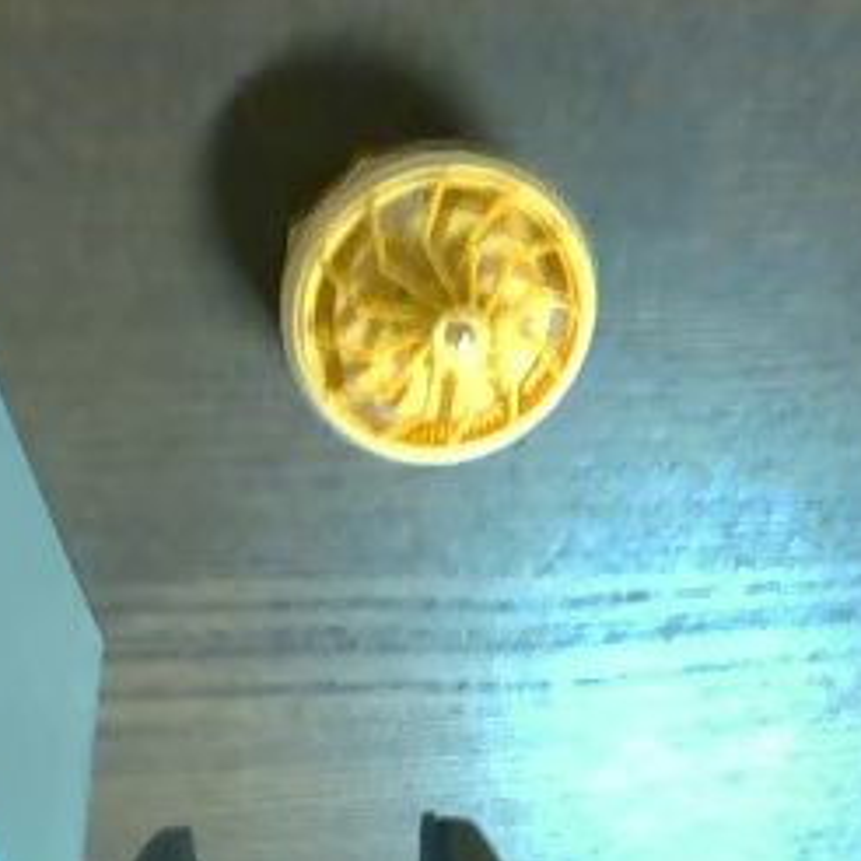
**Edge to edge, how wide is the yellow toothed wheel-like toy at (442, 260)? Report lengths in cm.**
My estimate is 5.2cm.

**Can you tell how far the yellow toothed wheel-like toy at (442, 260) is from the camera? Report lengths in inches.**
7.2in or so.

